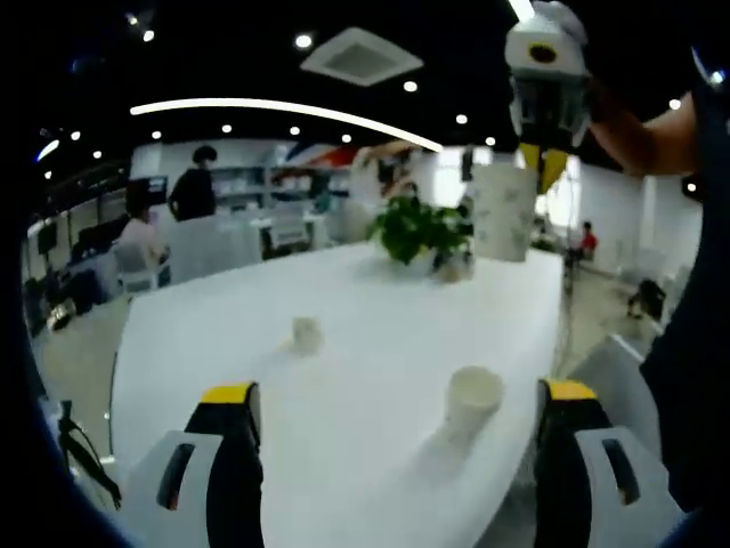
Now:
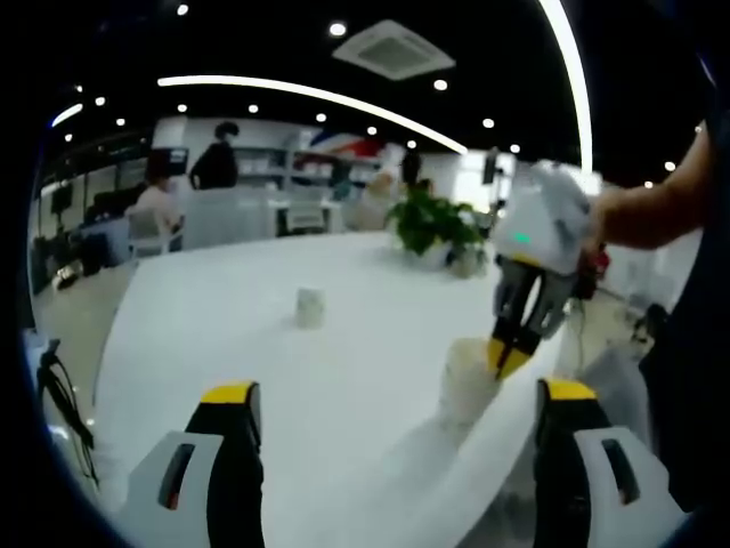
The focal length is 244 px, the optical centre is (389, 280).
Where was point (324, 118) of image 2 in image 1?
[298, 130]
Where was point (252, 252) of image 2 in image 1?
[241, 279]
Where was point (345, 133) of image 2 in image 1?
[320, 143]
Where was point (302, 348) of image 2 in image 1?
[304, 376]
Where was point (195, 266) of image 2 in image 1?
[187, 300]
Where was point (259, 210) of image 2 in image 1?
[243, 232]
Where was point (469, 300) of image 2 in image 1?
[461, 305]
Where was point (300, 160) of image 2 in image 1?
[278, 175]
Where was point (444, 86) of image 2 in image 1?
[414, 87]
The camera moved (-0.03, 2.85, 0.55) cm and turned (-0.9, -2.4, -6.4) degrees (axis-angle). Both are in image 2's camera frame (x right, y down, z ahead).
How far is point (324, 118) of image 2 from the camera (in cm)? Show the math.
Same point in image 1: (298, 130)
Lens distortion: too large to triangulate
Depth ~ 455.1 cm
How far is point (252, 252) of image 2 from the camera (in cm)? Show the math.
Same point in image 1: (241, 279)
Lens distortion: too large to triangulate
Depth ~ 86.1 cm
